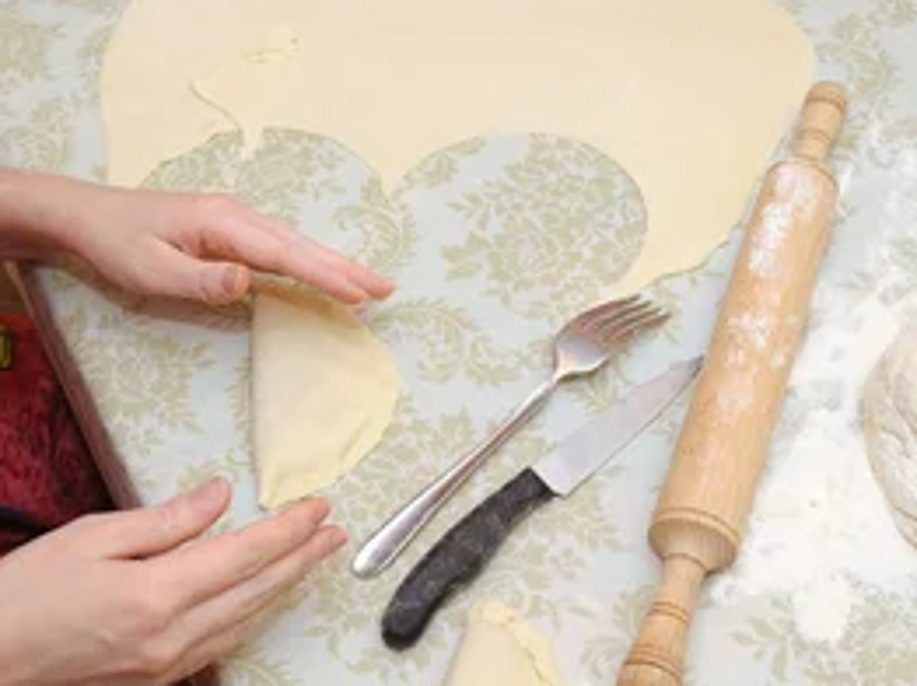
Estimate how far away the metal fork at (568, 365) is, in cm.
75.4
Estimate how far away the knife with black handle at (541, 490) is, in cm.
69.8
